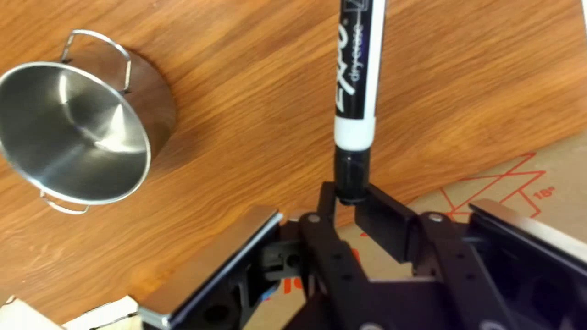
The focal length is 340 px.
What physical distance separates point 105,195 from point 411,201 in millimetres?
246

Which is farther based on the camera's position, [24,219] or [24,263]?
[24,263]

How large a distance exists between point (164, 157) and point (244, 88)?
96 millimetres

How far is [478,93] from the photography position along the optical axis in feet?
0.828

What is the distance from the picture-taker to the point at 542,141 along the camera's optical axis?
26.9 centimetres

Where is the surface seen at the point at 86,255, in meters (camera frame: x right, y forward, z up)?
(-0.218, 0.355, -0.095)

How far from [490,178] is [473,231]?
18.0 cm

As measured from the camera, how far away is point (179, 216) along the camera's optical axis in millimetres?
323

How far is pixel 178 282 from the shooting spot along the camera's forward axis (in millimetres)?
89

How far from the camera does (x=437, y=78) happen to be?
24.8 cm

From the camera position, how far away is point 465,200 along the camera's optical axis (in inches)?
10.58

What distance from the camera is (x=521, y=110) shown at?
257 millimetres

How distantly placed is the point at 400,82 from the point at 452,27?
0.048 m

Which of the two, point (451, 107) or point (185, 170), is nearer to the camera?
point (451, 107)

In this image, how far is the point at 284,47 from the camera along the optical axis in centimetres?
24.1

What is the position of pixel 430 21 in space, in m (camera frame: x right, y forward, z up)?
(0.093, 0.229, 0.098)

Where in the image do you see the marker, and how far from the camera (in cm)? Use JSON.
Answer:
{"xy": [356, 87], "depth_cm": 13.3}

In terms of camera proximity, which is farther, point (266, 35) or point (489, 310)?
point (266, 35)
